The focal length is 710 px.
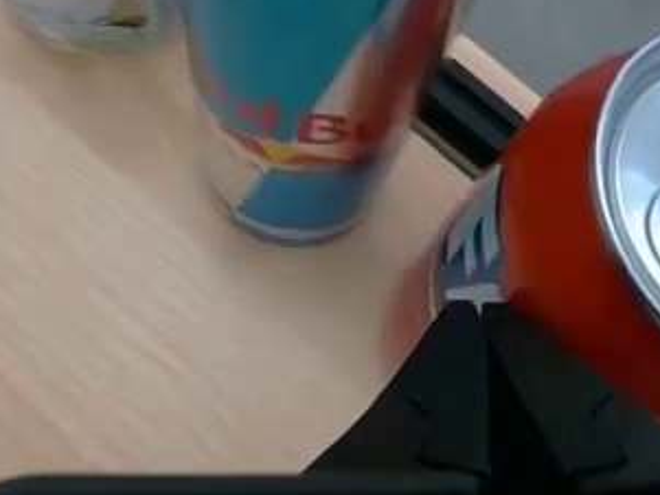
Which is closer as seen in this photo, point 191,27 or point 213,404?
point 191,27

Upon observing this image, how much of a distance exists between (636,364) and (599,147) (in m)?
0.031

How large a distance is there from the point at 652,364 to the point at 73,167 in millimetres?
155

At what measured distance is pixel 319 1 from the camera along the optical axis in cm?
9.7

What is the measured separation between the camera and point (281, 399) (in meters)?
0.179

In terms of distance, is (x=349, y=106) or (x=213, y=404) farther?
(x=213, y=404)

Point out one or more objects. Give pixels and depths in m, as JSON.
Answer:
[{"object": "blue can", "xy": [319, 14], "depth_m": 0.100}]

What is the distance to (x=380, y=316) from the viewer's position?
18.7 centimetres

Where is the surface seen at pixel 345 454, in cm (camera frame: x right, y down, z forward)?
(0.2, 1.8, 6.4)

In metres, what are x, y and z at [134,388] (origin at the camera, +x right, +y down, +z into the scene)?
(-0.046, 0.034, 0.178)

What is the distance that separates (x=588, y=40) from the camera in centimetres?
116.8

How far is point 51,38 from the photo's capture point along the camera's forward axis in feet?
0.670

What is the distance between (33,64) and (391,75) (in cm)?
13.0

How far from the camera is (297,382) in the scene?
18.0 centimetres

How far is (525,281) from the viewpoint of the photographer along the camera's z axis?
0.357 feet

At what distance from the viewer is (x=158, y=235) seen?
0.627 ft

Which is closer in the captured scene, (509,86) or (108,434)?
(108,434)

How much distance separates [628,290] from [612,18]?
1251 millimetres
